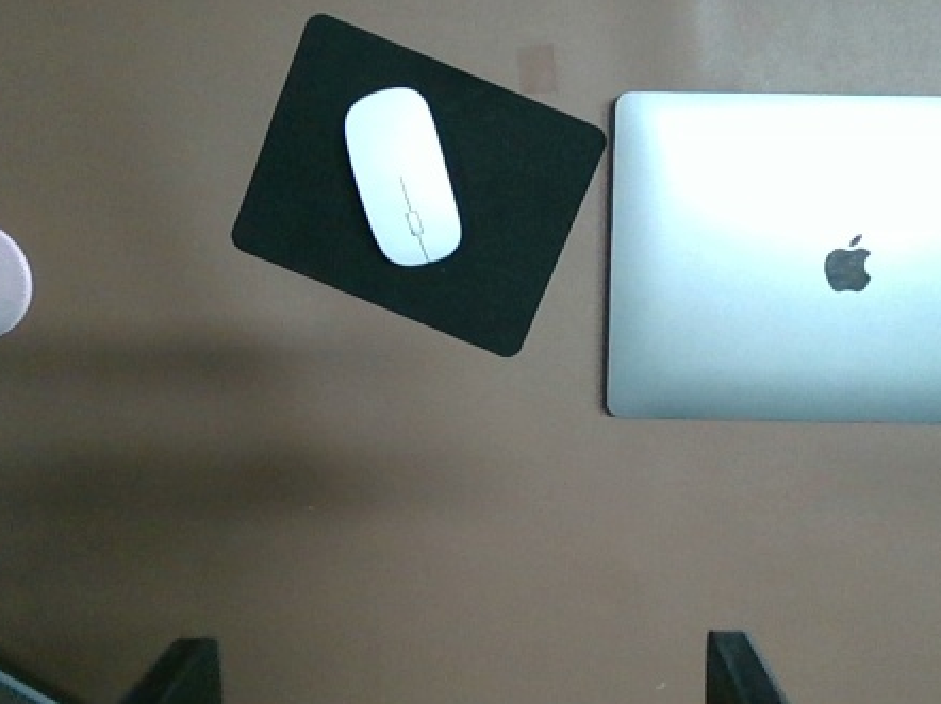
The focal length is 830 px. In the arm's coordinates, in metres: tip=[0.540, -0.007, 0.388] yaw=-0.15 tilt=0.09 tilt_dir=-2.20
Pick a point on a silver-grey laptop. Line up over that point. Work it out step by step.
Silver-grey laptop: pixel (833, 258)
Spot straight below the gripper: (530, 333)
Offset right in the image: about 0.196 m
Offset up in the image: about 0.047 m
Image right, in the arm's axes = (cos(yaw), sin(yaw)) = (cos(-0.15), sin(-0.15)) = (0.989, -0.149)
Image up, in the arm's axes = (-sin(yaw), cos(yaw)) = (0.149, 0.989)
Move = offset right * image right + offset up * image up = 0.196 * (0.989, -0.149) + 0.047 * (0.149, 0.989) = (0.201, 0.017) m
Goal = tip + move = (0.540, -0.007) + (0.201, 0.017) = (0.741, 0.010) m
Length of the move = sqrt(0.201^2 + 0.017^2) = 0.202 m
Already lined up (within 0.02 m)? 0.202 >= 0.02, so no
